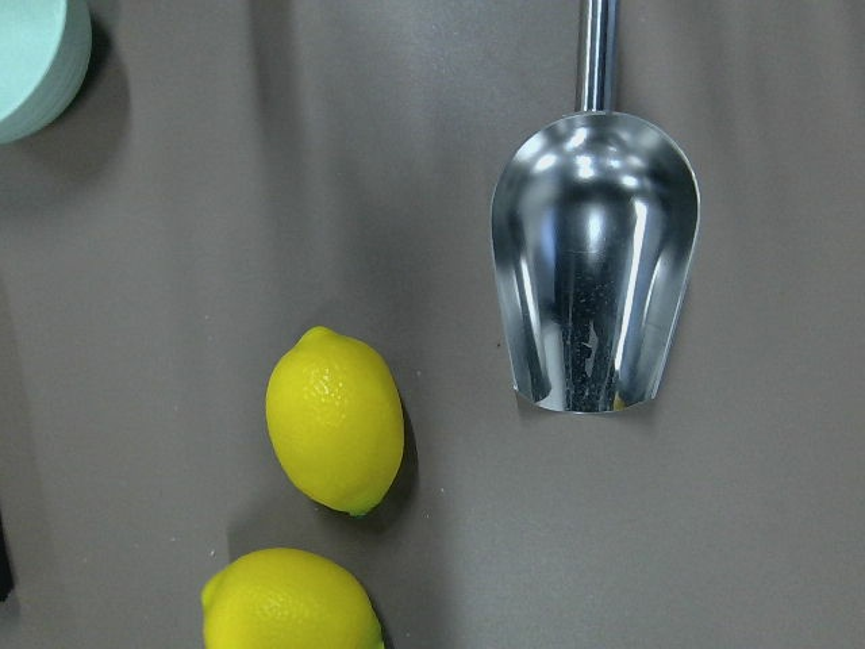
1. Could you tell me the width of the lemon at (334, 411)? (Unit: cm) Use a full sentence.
The lemon at (334, 411) has a width of 7.0 cm.
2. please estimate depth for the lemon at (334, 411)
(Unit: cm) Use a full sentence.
Looking through the camera, the lemon at (334, 411) is about 28.3 cm away.
